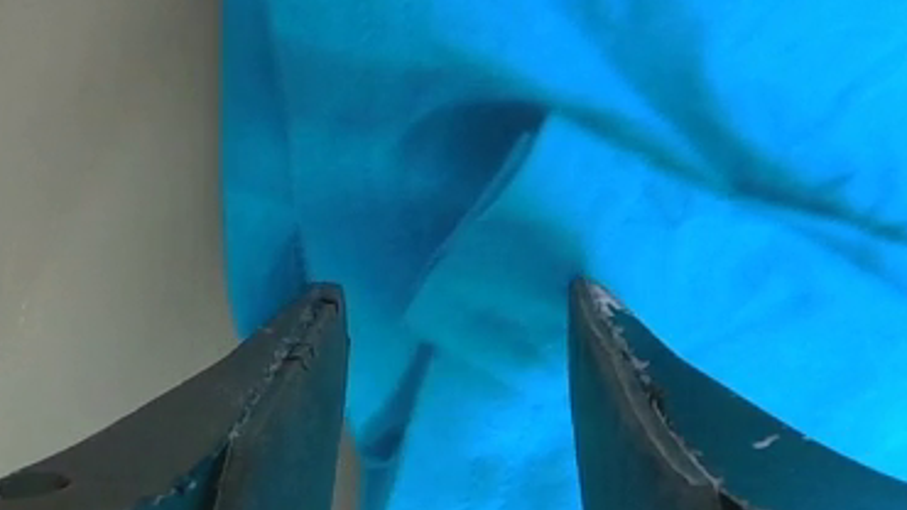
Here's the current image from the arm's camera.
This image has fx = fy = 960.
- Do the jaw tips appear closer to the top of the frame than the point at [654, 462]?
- yes
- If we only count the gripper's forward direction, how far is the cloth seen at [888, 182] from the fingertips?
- roughly 39 mm
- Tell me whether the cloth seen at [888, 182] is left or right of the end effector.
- right
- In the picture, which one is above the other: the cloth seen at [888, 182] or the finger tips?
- the cloth seen at [888, 182]
